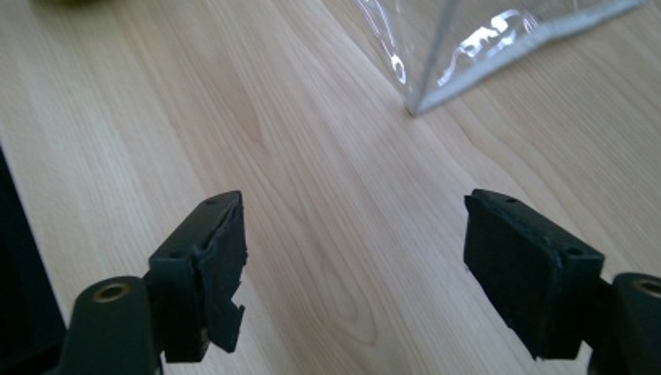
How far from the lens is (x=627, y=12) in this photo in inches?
9.59

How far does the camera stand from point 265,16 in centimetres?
22.2

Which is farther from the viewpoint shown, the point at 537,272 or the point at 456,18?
the point at 456,18

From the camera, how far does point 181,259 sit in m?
0.06

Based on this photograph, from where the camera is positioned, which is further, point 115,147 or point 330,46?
point 330,46

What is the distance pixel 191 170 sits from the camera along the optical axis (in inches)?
7.35

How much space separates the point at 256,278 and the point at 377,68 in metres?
0.14

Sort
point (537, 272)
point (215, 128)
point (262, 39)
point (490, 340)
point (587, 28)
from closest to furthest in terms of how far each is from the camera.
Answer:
point (537, 272) → point (490, 340) → point (215, 128) → point (262, 39) → point (587, 28)

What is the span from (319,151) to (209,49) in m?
0.09

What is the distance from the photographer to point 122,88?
0.655 ft

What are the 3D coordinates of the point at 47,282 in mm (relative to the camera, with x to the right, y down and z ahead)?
(-147, 49, 179)

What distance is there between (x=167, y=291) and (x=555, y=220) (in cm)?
20.0

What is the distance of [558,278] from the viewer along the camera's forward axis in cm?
6.6

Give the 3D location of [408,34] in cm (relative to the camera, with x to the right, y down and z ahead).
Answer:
(5.0, -9.8, 22.5)

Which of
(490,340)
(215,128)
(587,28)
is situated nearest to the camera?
(490,340)

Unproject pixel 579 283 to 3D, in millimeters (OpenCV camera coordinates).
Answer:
(46, 18, 66)

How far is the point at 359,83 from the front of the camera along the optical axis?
211mm

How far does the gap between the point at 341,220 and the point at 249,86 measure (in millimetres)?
95

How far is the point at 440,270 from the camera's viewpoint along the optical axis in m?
0.18

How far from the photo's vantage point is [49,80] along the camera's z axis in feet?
0.65

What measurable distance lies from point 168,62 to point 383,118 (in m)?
0.13

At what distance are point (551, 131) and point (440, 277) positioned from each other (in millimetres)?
114

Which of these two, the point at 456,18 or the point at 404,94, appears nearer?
the point at 404,94
